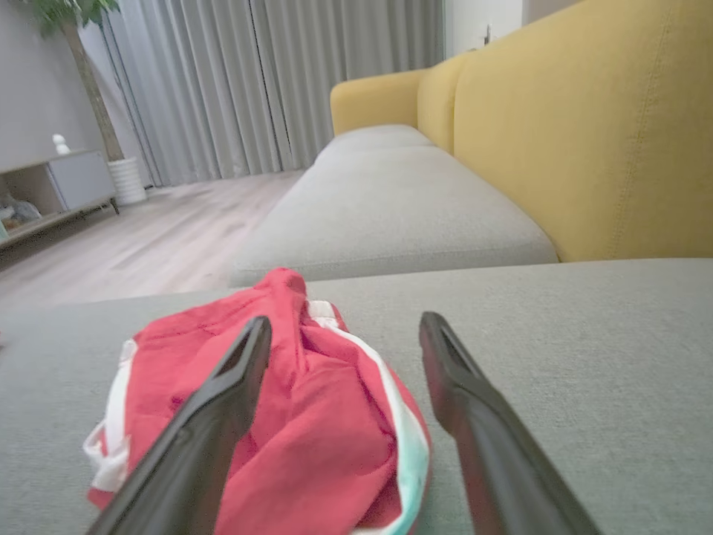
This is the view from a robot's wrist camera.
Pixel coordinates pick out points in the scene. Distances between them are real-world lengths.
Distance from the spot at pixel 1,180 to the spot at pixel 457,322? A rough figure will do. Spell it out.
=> Three hundred two centimetres
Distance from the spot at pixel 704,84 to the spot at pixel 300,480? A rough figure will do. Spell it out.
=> Fifty-eight centimetres
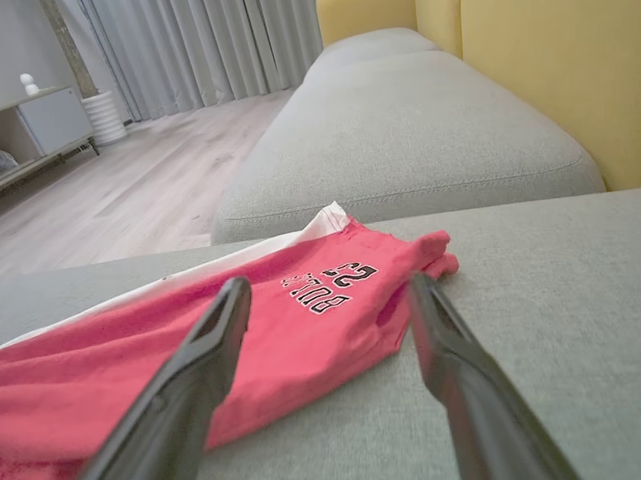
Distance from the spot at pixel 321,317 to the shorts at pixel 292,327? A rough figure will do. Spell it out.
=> Two centimetres
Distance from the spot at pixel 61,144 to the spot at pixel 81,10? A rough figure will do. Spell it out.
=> One hundred sixty-two centimetres
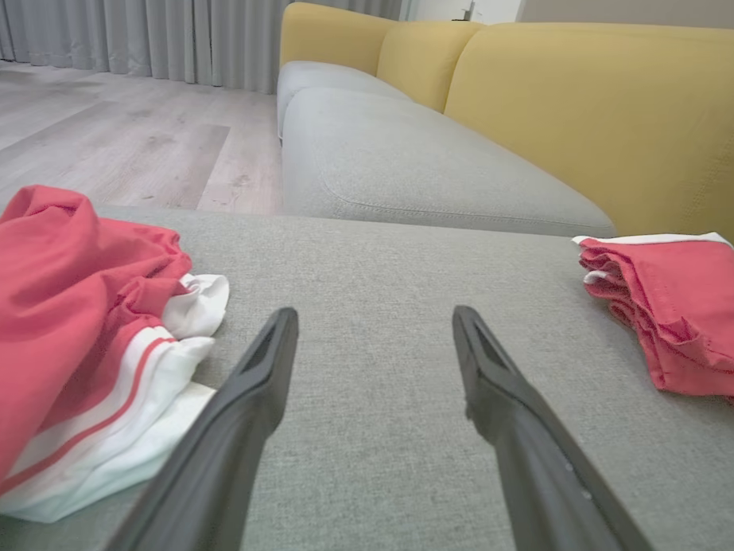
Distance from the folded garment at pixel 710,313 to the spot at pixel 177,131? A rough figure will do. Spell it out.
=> Two hundred fourteen centimetres
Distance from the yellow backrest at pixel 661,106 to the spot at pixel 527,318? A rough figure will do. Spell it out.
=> Sixty-seven centimetres
